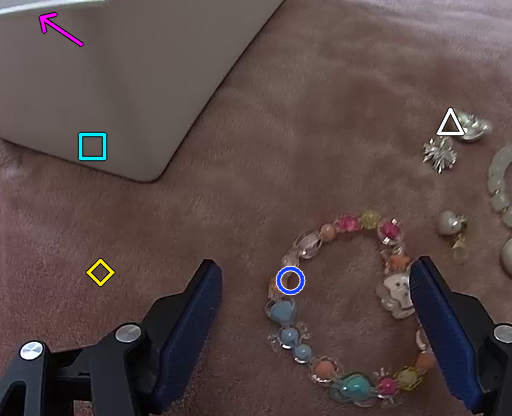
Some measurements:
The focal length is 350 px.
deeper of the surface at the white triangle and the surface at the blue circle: The surface at the white triangle
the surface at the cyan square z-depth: 15.5 cm
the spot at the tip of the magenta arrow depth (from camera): 9.3 cm
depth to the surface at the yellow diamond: 13.9 cm
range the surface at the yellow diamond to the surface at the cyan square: 5.9 cm
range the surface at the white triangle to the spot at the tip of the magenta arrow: 21.2 cm
